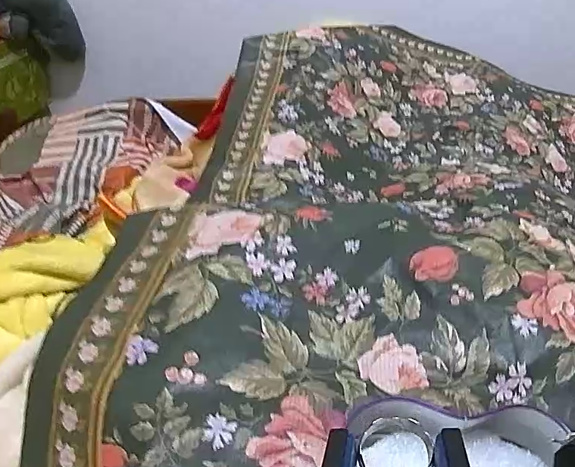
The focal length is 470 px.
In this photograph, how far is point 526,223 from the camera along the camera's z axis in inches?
11.62

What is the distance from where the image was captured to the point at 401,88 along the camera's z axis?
669 mm

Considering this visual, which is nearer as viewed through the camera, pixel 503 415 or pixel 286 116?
pixel 503 415

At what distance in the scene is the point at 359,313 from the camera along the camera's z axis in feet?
0.785

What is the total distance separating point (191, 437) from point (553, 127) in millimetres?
709

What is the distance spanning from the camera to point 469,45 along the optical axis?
1.340 meters

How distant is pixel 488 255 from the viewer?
0.254m

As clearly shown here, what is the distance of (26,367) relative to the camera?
0.733 ft

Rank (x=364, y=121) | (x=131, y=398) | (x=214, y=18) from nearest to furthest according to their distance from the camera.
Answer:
1. (x=131, y=398)
2. (x=364, y=121)
3. (x=214, y=18)

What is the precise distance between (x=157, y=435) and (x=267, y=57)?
0.549m

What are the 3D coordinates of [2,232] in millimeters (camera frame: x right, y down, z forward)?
(-428, -24, 601)

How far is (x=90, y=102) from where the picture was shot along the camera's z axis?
156.3 centimetres

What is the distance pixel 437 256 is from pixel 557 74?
145.7 centimetres

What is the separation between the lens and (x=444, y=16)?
1299 millimetres

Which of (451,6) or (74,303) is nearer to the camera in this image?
(74,303)

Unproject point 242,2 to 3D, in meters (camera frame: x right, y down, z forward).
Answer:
(-0.178, -0.731, 1.347)

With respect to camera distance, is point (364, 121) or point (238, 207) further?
point (364, 121)

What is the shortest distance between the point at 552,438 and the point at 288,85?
1.726 ft

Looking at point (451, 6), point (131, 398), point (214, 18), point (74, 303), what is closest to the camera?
point (131, 398)

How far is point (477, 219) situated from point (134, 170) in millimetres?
683

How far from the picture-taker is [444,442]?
98 millimetres

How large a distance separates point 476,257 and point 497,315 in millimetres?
41

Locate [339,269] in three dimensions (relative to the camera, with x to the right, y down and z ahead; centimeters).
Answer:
(3.0, 2.1, 26.5)
